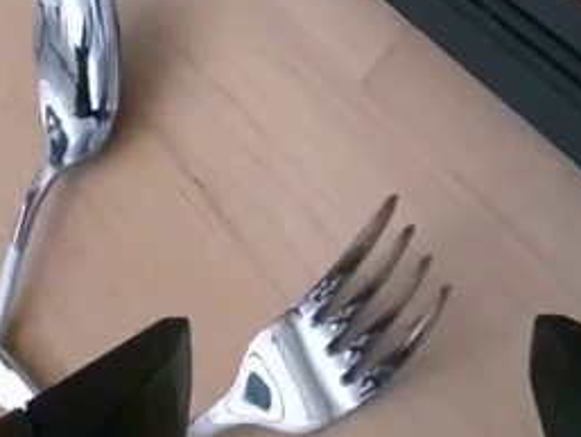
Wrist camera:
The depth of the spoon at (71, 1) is 179 millimetres.
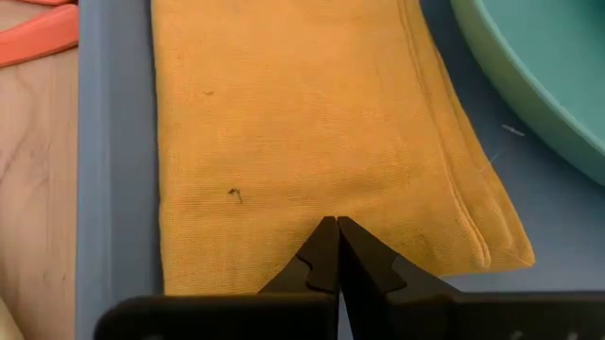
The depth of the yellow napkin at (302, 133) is 114 millimetres.
